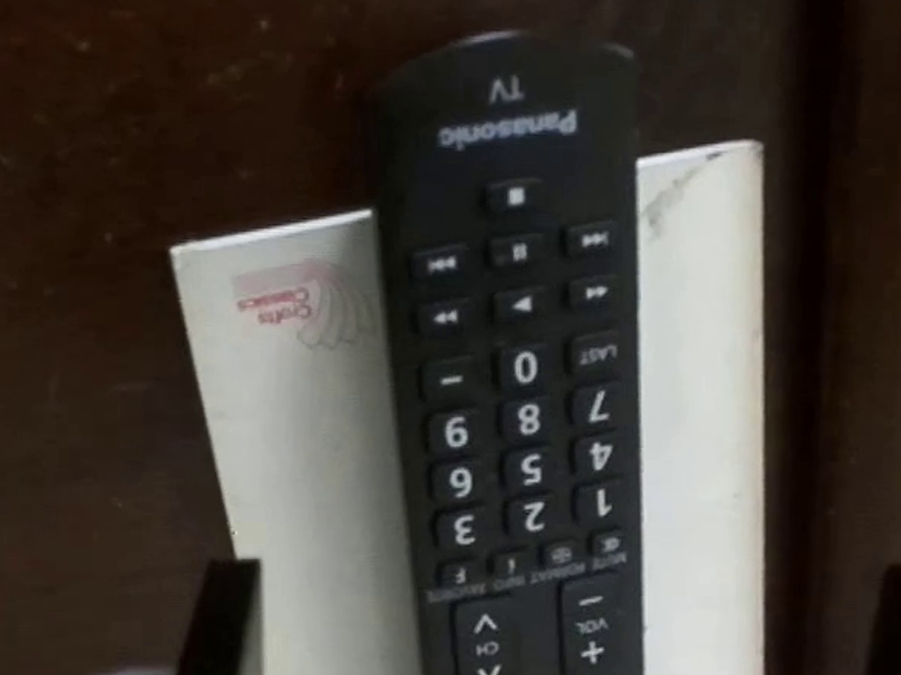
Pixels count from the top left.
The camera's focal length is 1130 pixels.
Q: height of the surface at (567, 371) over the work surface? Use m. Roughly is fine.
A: About 0.03 m.
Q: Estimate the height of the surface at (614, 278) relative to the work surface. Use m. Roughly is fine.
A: About 0.03 m.
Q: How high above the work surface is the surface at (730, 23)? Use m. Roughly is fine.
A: About 0.00 m.
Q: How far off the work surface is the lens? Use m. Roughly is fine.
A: About 0.23 m.
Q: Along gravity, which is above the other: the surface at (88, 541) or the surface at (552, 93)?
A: The surface at (552, 93).
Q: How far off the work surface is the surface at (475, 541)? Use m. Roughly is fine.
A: About 0.03 m.
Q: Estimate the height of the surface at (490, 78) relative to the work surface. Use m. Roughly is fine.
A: About 0.03 m.
